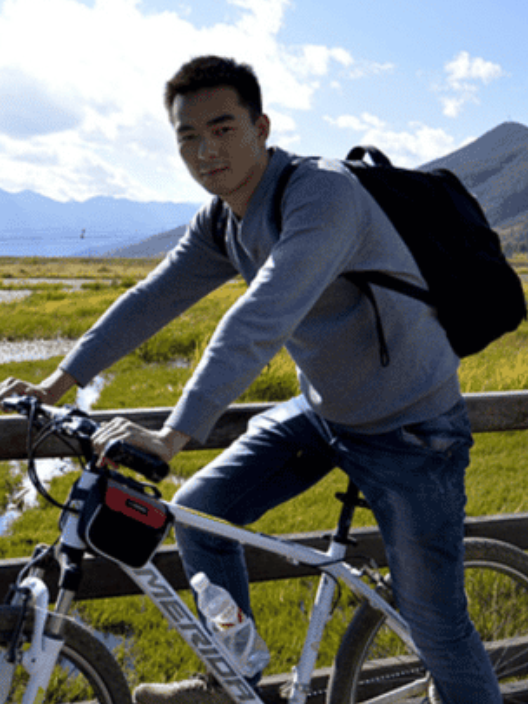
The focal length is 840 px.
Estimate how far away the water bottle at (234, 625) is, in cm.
207.2
